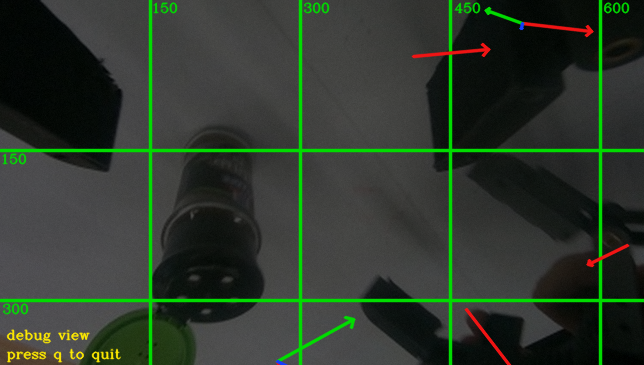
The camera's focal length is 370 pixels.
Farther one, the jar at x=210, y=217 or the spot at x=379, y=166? The spot at x=379, y=166
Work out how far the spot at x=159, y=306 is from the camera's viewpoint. Approx. 13.7 cm
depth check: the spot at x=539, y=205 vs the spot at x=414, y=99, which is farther The spot at x=414, y=99
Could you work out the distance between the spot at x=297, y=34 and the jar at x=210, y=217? Approx. 10.7 cm
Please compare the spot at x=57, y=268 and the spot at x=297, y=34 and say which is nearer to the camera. The spot at x=297, y=34
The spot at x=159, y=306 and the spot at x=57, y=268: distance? Approx. 16.2 cm
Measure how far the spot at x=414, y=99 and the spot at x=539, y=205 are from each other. Approx. 10.7 cm
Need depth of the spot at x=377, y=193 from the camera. Approx. 26.0 cm
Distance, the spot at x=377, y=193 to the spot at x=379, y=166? Approx. 2.2 cm
